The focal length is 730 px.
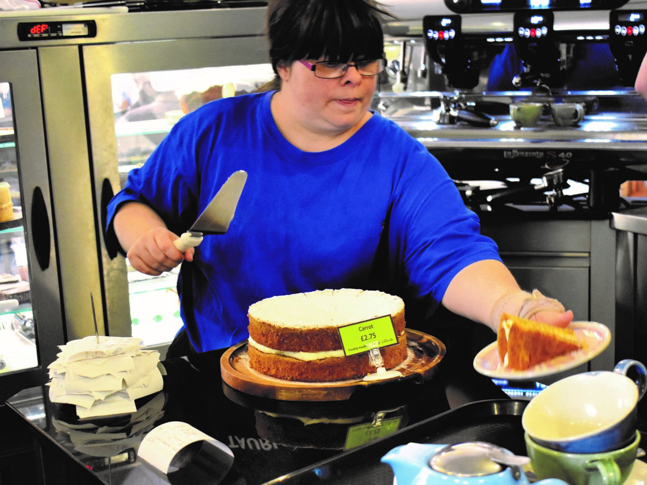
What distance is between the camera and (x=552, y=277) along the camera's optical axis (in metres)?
2.86

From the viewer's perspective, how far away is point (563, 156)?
288 centimetres

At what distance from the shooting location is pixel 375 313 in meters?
1.30

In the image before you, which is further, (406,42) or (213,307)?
(406,42)

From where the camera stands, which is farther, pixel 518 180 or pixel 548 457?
pixel 518 180

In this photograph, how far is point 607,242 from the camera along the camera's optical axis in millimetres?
2796

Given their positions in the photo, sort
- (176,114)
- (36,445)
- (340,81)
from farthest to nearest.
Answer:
1. (176,114)
2. (340,81)
3. (36,445)

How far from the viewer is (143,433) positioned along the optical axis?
113 centimetres

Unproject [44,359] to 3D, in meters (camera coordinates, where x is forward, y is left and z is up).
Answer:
(2.80, 1.07, -0.45)

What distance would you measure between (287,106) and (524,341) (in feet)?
3.49

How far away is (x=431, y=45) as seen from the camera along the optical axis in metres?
3.05

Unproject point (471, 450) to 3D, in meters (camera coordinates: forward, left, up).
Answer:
(0.81, -0.16, -0.23)

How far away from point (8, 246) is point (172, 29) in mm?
1054

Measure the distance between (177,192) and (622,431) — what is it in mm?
1399

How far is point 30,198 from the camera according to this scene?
2682mm

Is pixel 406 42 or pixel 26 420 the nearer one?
pixel 26 420

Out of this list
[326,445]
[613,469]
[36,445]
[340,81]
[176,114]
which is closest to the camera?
[613,469]

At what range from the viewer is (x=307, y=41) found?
167 cm

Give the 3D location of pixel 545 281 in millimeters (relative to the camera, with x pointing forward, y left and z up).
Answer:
(2871, -874, -155)

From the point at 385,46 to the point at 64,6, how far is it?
4.39ft

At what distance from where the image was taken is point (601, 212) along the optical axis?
2.78m

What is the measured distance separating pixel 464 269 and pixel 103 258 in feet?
5.68

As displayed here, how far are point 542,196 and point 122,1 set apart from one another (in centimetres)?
186
